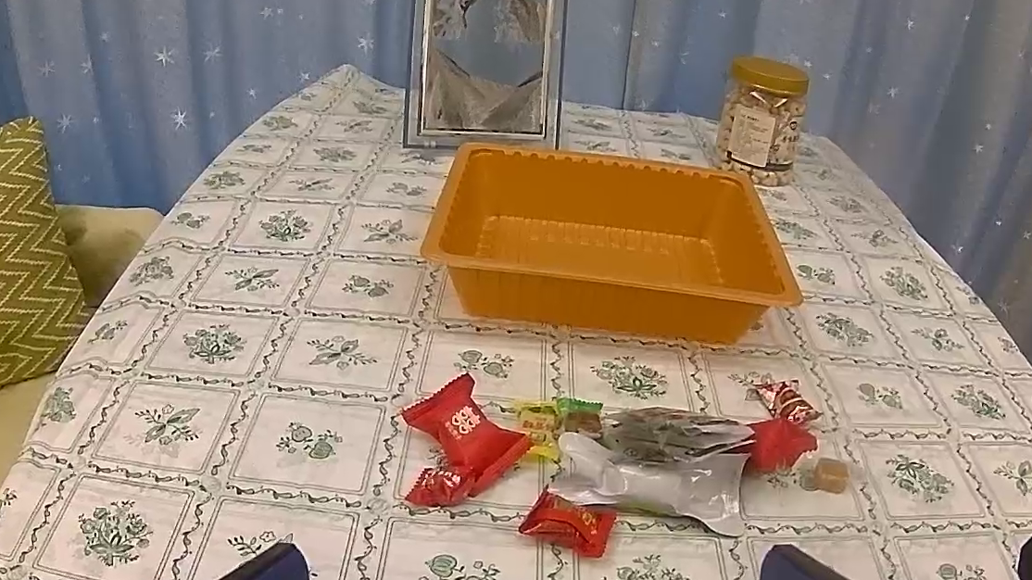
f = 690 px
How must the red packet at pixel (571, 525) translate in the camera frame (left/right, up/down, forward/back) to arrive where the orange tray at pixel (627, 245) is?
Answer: 66 mm to the right, 201 mm up and 265 mm forward
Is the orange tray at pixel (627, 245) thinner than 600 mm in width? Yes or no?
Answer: yes
